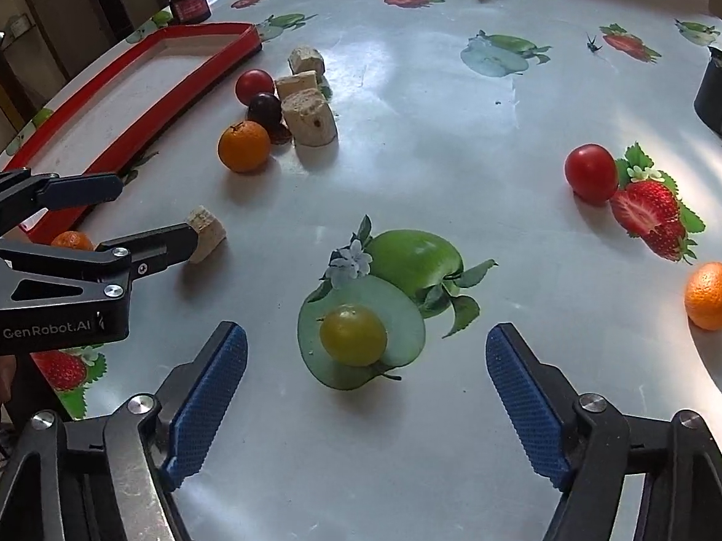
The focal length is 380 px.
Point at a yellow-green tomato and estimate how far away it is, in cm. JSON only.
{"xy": [354, 334], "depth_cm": 14.7}
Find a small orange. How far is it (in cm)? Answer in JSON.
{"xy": [244, 142], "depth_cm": 22.4}
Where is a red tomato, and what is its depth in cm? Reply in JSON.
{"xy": [589, 167], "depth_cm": 17.9}
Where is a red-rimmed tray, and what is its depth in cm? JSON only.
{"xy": [115, 115], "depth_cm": 33.4}
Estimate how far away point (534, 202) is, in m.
0.198
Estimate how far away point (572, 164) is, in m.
0.188
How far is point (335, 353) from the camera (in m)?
0.149
